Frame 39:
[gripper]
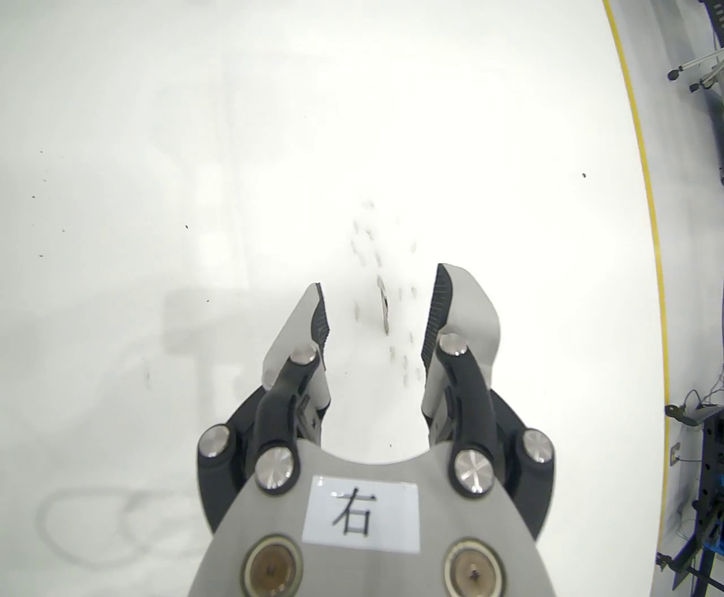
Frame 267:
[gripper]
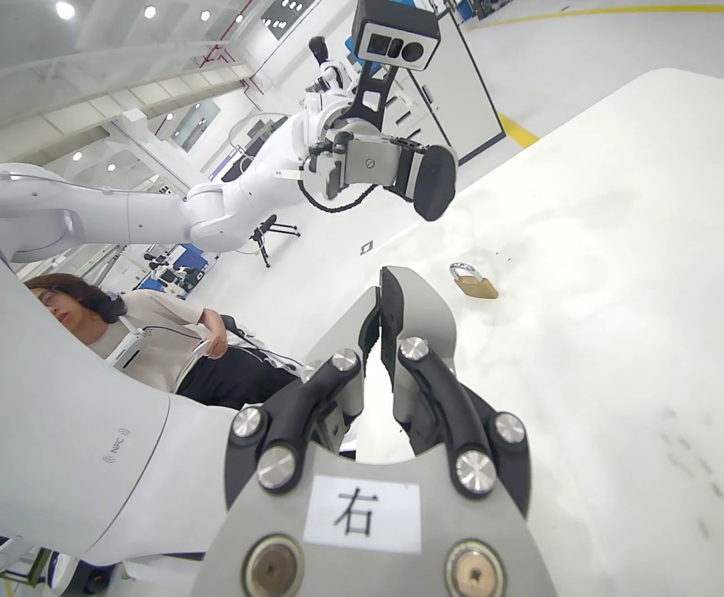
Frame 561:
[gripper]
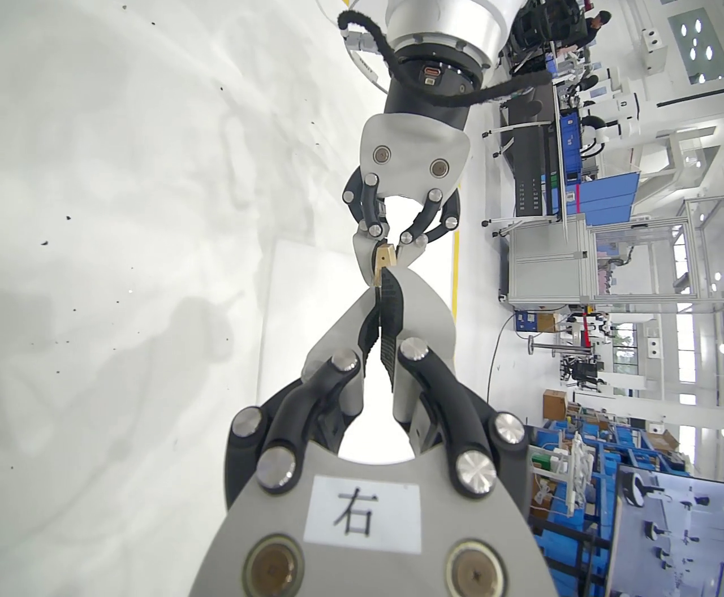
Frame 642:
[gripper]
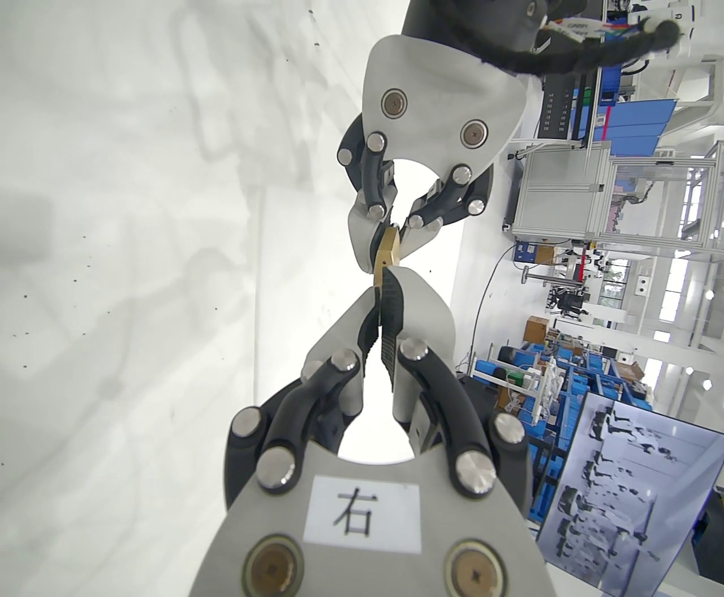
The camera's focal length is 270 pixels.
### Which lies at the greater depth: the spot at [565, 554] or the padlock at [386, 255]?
The spot at [565, 554].

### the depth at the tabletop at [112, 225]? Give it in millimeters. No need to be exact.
148 mm.

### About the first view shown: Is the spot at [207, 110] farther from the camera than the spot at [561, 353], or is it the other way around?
The spot at [561, 353].

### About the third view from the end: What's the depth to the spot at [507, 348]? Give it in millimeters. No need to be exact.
270 mm.

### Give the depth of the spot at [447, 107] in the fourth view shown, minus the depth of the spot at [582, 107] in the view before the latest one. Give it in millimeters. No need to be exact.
-3002 mm.

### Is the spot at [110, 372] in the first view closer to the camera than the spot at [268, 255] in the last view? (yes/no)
Yes.

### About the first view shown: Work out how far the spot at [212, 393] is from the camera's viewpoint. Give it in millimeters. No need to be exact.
147 mm.

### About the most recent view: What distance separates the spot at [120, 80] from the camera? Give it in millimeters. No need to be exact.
136 mm.

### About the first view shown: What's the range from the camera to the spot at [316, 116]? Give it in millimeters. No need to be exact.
168 mm.

